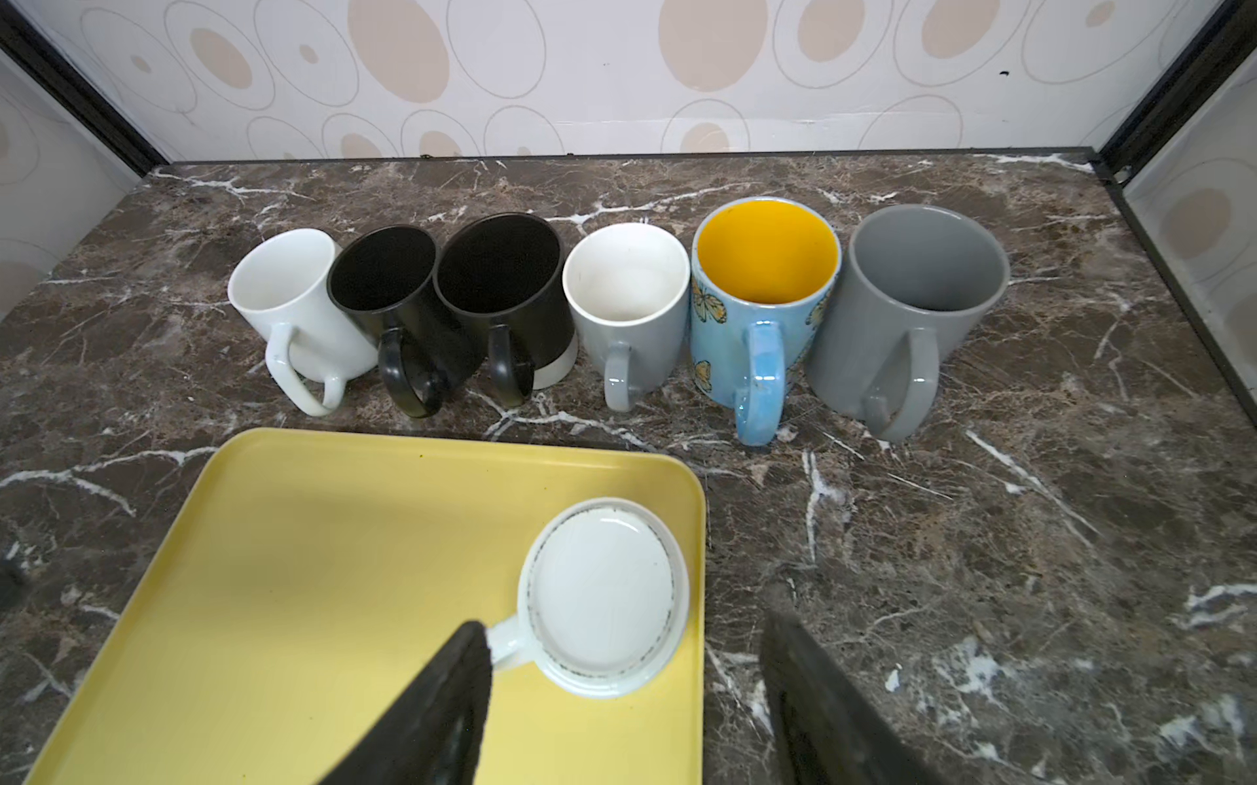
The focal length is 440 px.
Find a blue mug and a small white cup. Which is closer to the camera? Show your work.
Blue mug: pixel (766, 254), depth ≈ 29.8 cm
Small white cup: pixel (600, 617), depth ≈ 19.9 cm
Comparison: 19.9 < 29.8
Answer: small white cup
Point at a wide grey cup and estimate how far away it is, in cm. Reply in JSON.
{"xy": [923, 276], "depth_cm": 28.5}
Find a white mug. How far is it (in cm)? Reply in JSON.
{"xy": [277, 287], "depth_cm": 35.2}
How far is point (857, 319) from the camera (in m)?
0.25
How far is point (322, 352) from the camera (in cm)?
34.3
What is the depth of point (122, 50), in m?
0.51
